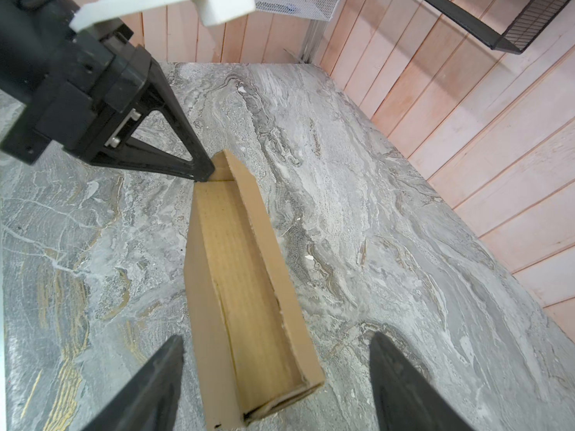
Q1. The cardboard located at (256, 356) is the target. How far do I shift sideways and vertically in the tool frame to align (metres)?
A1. Move the gripper 0.010 m to the left and 0.061 m down.

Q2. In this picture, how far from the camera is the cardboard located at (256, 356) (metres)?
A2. It's 0.156 m away.

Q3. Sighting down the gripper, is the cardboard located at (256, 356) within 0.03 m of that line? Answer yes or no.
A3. No

